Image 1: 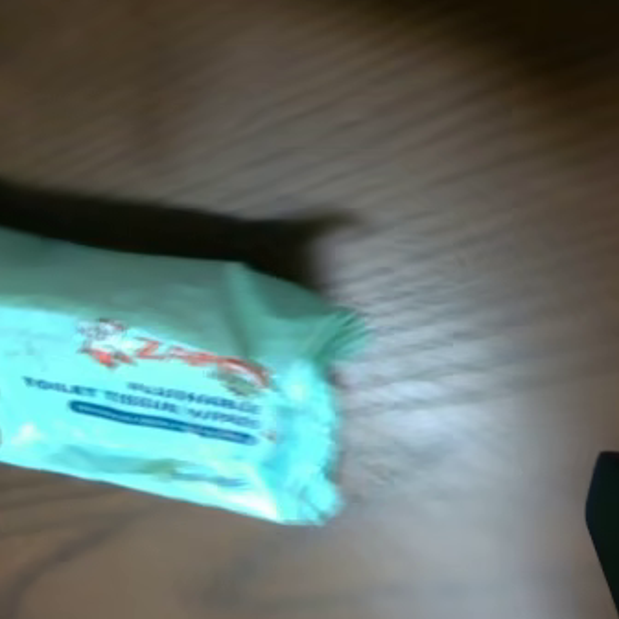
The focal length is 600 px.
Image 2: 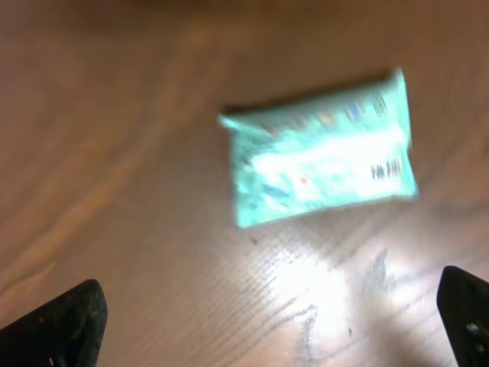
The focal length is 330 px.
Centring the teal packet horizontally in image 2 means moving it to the left.
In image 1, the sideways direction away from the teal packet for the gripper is right.
